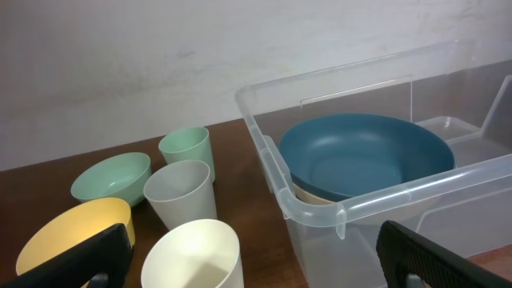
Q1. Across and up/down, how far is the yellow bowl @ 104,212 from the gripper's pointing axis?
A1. 20.1 centimetres left and 15.8 centimetres down

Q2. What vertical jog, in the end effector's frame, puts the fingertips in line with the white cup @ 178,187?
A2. 12.3 centimetres down

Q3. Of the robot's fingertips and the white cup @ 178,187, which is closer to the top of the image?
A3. the white cup @ 178,187

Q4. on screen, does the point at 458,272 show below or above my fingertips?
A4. below

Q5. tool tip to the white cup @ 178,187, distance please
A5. about 25.7 centimetres

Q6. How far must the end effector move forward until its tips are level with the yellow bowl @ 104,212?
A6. about 19.5 centimetres

